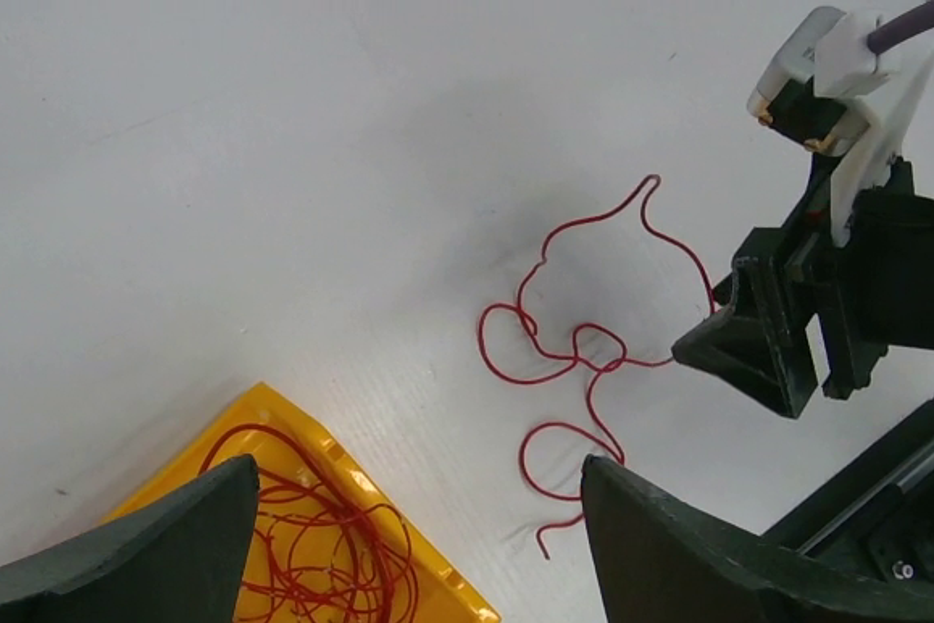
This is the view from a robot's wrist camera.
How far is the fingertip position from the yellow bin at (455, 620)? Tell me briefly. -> Looks like 205 millimeters.
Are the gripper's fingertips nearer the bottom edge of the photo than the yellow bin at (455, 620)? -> No.
